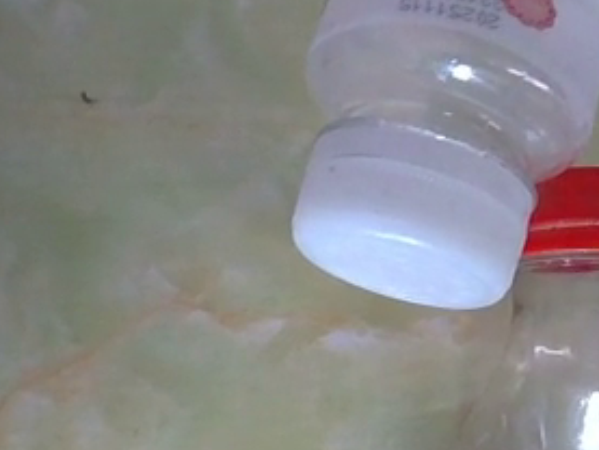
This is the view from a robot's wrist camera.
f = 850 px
From where the picture was taken, the white-capped bottle @ 491,27 is about 0.135 m away.
The range from the camera to the spot at pixel 528,435 is 0.162 m.
Looking at the spot at pixel 282,254 and the spot at pixel 466,213, what sits nearer the lens is the spot at pixel 466,213.
